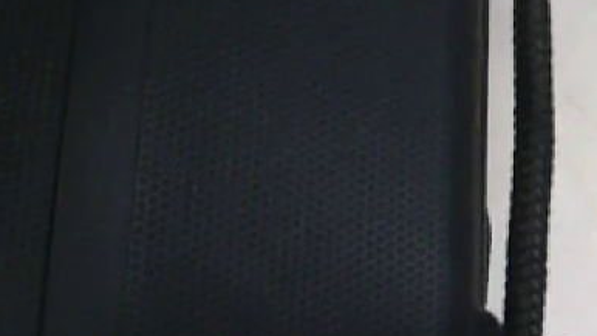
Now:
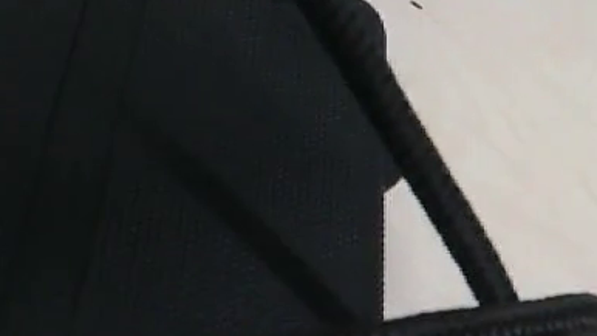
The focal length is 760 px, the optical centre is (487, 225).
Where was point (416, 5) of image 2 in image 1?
out of view
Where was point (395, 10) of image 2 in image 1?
out of view
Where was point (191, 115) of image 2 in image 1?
out of view
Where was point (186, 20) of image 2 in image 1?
out of view
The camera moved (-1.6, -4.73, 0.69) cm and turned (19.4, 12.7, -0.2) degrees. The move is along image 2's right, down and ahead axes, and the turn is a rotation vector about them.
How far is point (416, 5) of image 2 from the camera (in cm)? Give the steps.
Same point in image 1: out of view, so can't triangulate
Estimated depth ≈ 30.4 cm
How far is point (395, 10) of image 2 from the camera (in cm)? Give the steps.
Same point in image 1: out of view, so can't triangulate
Estimated depth ≈ 29.7 cm
